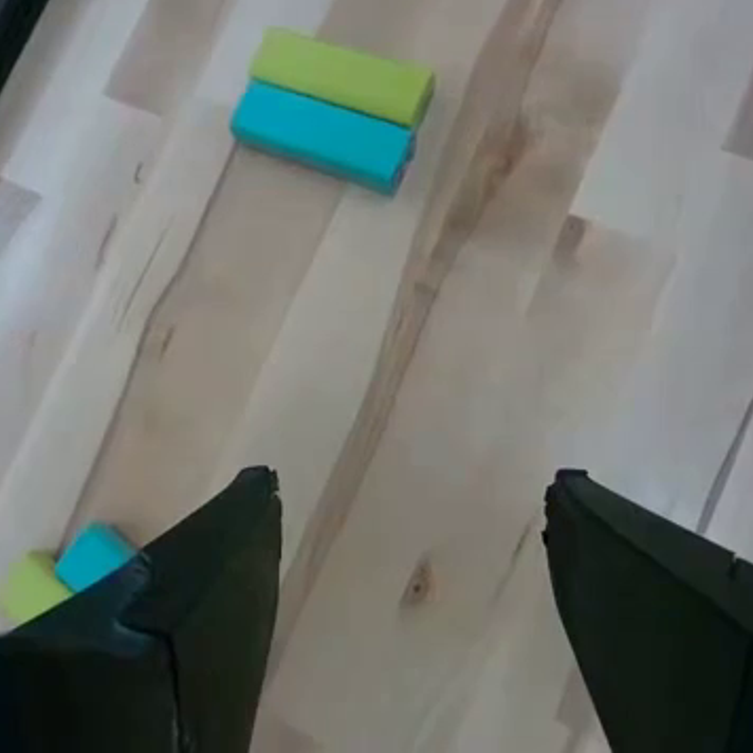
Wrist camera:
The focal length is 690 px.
Q1. In your own frame, how far and which ways do you need to move to touch the cyan block @ 100,551?
A1. Should be 11.0 cm left, 10.0 cm down and 13.2 cm forward.

Q2. In your own frame, how far and which ways do you need to move to touch the yellow-green block @ 354,79?
A2. Should be 1.0 cm left, 7.5 cm up and 20.8 cm forward.

